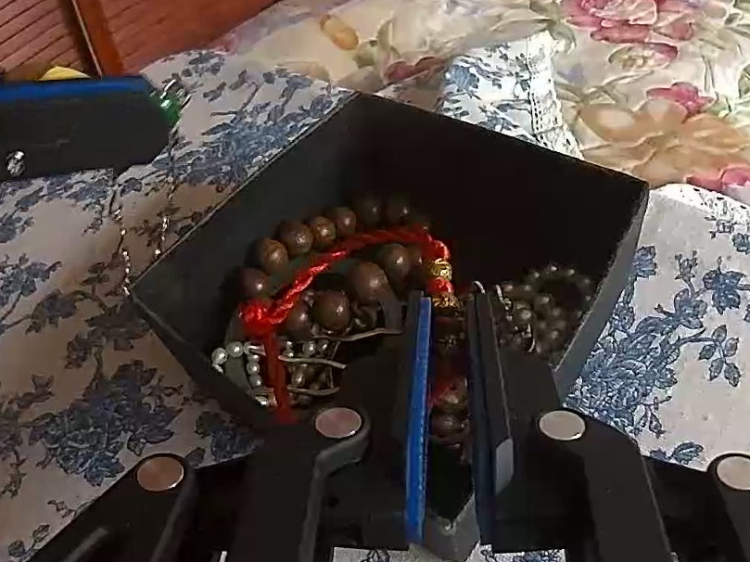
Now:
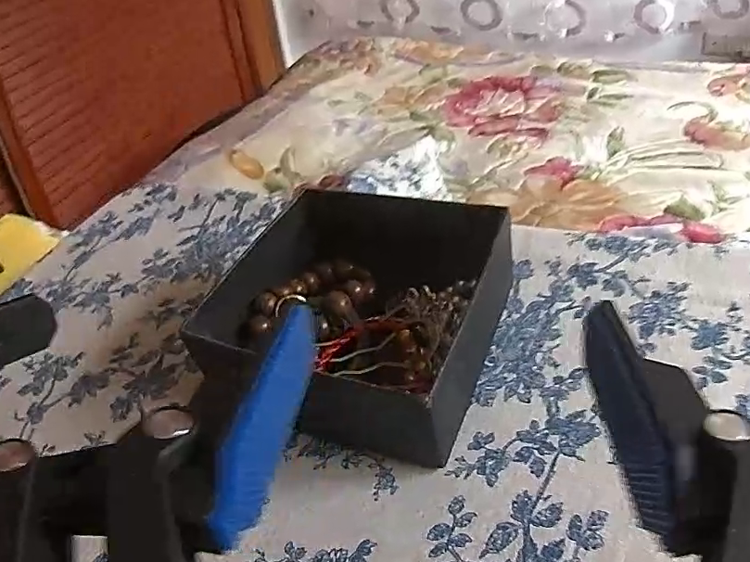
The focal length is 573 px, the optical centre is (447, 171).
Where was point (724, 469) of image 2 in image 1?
on the gripper
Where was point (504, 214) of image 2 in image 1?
[639, 189]
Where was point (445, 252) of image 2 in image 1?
[544, 213]
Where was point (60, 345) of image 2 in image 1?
[36, 248]
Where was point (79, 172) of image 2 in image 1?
[154, 24]
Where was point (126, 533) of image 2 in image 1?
on the gripper
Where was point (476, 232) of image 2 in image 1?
[594, 197]
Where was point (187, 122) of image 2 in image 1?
out of view
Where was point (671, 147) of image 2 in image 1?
out of view
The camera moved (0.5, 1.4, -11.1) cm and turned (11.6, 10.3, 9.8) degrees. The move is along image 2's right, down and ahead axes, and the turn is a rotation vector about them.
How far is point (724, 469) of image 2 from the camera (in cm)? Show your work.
Match in image 1: it moves with the camera, so can't triangulate
Estimated depth ≈ 6.5 cm
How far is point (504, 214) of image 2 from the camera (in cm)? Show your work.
Match in image 1: (639, 189)
Lens distortion: too large to triangulate
Estimated depth ≈ 29.5 cm
